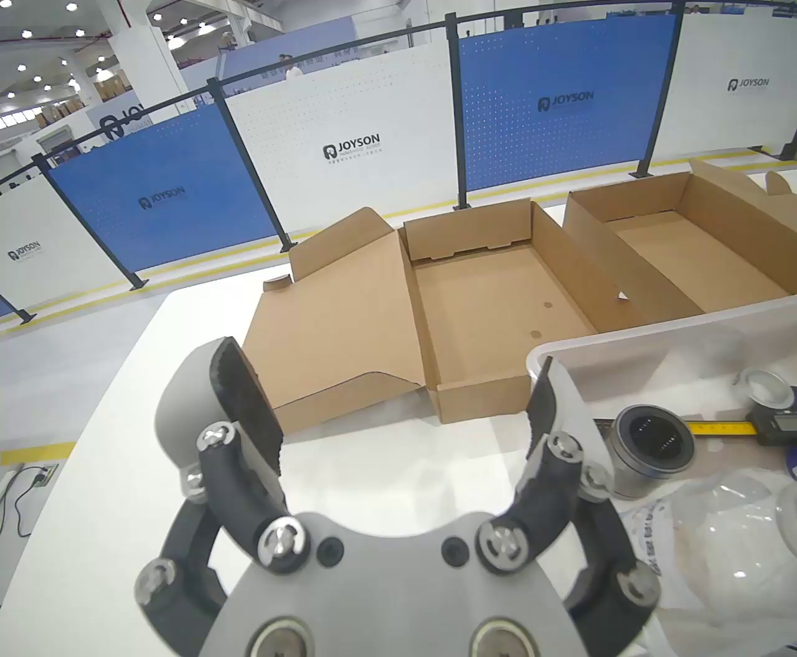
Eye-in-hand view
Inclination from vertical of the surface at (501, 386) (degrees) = 1
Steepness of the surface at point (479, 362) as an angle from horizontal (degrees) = 1
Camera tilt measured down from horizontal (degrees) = 44
